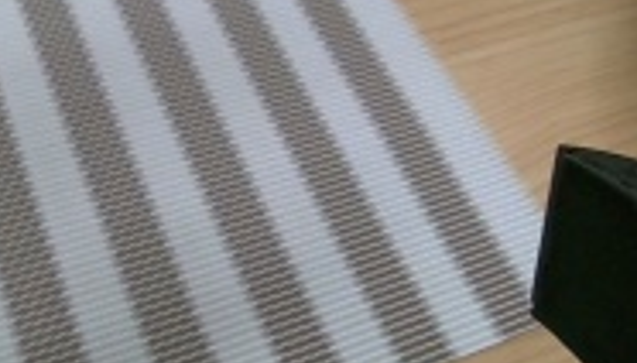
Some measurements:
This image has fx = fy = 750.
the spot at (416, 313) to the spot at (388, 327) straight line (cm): 0.7
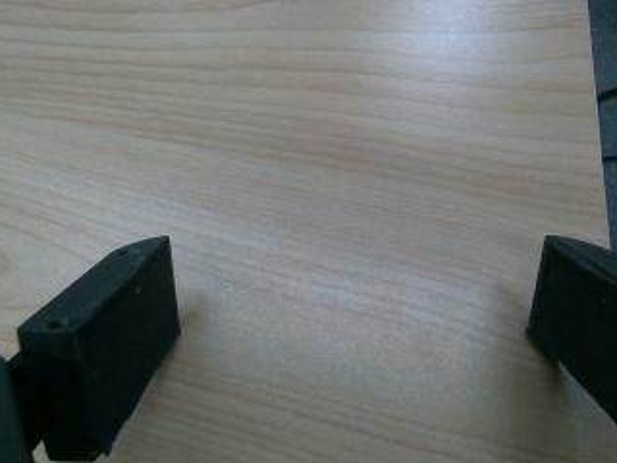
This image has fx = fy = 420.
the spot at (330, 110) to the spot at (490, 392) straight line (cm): 9.1
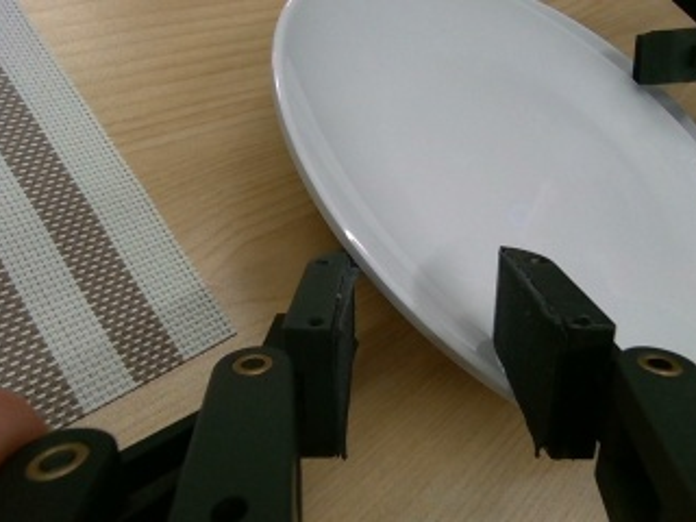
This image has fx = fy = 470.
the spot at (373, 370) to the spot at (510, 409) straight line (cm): 4.5
